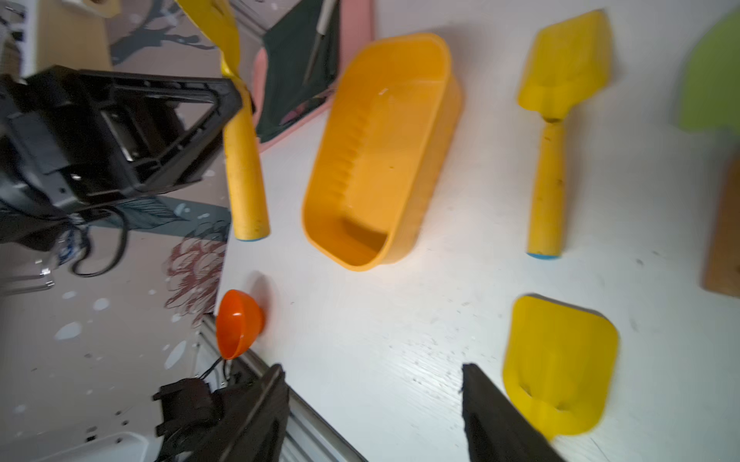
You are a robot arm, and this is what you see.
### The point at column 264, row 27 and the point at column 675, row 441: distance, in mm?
930

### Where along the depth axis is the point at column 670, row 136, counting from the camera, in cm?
19.2

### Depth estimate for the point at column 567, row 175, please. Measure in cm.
22.8

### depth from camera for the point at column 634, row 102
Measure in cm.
20.7

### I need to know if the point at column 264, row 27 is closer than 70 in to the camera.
Yep.

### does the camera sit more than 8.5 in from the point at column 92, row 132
Nope.

